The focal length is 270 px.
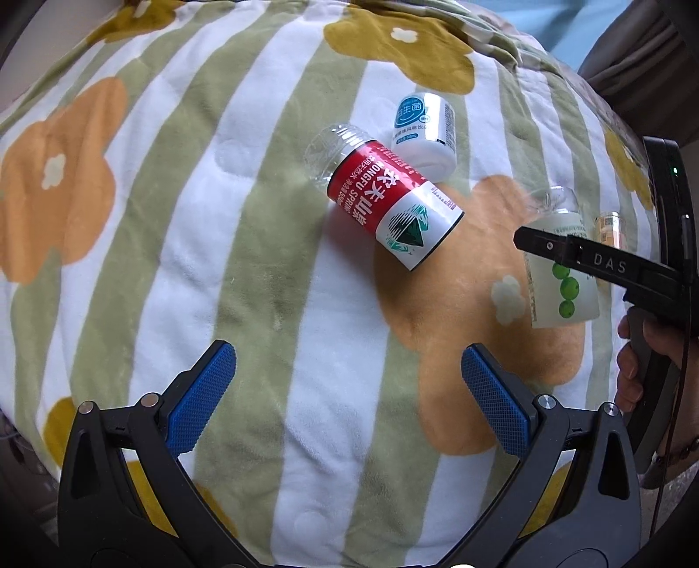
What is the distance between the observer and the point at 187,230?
0.737 feet

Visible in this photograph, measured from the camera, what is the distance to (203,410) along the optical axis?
79mm

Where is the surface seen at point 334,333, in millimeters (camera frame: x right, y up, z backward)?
(-11, -50, -219)

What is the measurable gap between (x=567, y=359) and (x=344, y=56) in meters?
0.49

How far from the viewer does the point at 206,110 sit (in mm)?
251

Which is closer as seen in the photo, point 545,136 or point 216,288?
point 216,288

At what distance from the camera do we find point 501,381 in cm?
8.0

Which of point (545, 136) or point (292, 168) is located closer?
point (292, 168)

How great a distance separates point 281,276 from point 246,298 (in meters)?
0.04

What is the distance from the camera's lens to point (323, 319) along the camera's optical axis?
0.726 feet

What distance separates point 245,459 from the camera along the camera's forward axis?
18.0 cm

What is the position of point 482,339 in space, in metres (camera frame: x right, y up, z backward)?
(0.129, -0.064, -0.230)

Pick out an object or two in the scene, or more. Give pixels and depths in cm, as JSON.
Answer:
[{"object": "red-label cup", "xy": [385, 210], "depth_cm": 19.1}, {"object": "white-label cup", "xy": [424, 127], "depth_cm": 21.1}]

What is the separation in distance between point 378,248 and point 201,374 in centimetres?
18.4

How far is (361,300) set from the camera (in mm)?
228

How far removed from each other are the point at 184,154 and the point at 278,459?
0.32 m

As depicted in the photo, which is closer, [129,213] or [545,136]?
[129,213]

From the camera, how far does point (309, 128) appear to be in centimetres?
26.1
